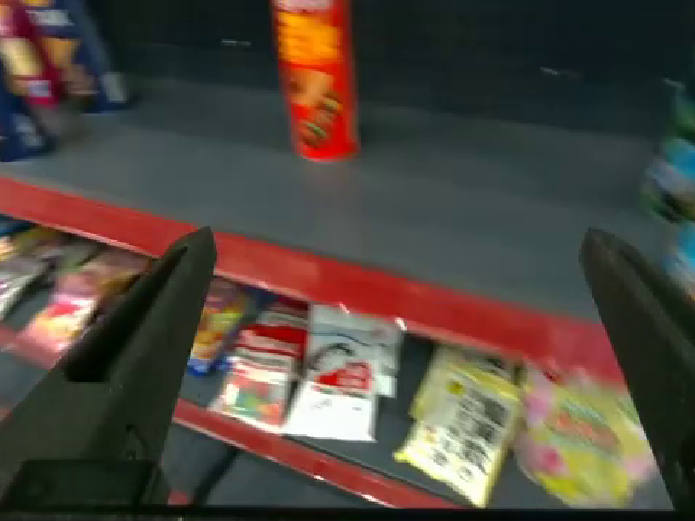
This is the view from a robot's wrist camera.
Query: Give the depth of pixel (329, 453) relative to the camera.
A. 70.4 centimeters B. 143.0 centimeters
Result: A.
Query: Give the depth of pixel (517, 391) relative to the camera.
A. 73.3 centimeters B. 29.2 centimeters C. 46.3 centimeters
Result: A.
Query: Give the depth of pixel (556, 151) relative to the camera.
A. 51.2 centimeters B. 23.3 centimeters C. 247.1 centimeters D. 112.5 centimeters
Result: A.
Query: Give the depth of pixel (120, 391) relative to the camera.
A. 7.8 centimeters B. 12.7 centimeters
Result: A.
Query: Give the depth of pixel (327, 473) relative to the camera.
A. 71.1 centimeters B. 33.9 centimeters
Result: A.
